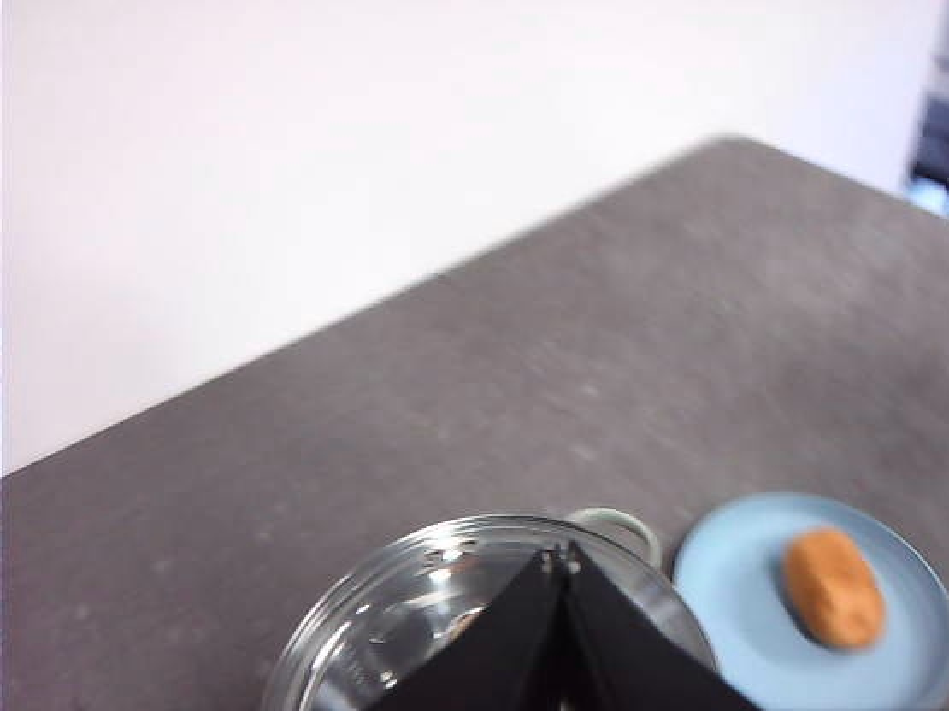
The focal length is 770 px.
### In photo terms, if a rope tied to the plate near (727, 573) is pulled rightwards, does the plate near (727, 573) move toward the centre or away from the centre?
away from the centre

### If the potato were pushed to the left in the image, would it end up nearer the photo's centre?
yes

